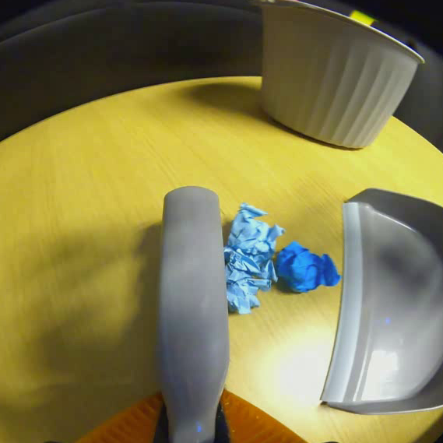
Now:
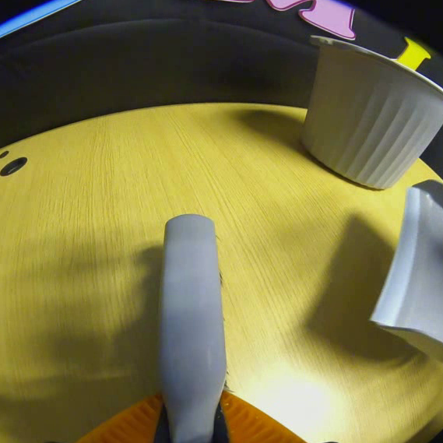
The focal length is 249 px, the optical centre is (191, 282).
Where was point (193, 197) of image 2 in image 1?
[146, 189]
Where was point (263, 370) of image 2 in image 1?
[265, 386]
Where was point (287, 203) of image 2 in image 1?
[258, 179]
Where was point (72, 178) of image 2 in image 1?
[14, 196]
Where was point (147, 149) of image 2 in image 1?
[89, 145]
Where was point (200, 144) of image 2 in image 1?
[147, 129]
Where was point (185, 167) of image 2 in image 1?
[133, 157]
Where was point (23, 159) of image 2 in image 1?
out of view
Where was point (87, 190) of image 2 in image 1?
[30, 206]
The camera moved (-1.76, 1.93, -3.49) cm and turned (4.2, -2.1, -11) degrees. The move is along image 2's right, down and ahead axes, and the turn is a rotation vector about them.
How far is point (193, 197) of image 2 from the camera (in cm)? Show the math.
In image 1: (146, 189)
Lens distortion: too large to triangulate
Estimated depth ≈ 24.8 cm
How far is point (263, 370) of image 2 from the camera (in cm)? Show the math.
In image 1: (265, 386)
Lens distortion: too large to triangulate
Estimated depth ≈ 16.7 cm
